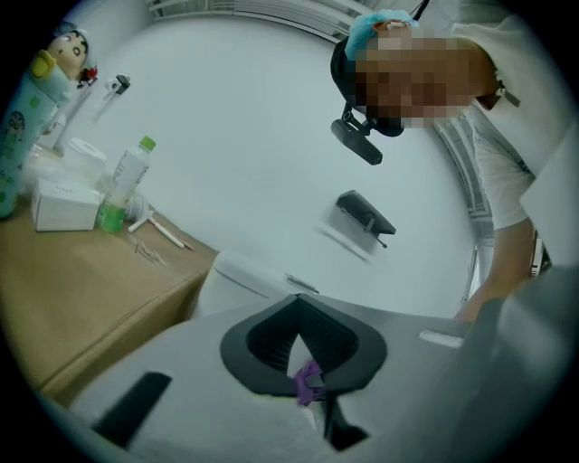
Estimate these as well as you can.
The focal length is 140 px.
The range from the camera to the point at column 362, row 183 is 595 mm.
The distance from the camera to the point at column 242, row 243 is 459 mm.
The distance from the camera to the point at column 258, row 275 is 234 mm.
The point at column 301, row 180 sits 519 mm from the camera.
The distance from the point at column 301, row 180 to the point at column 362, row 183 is 304 mm.
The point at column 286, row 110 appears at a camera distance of 513 mm.
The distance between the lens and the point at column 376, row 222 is 530 mm.
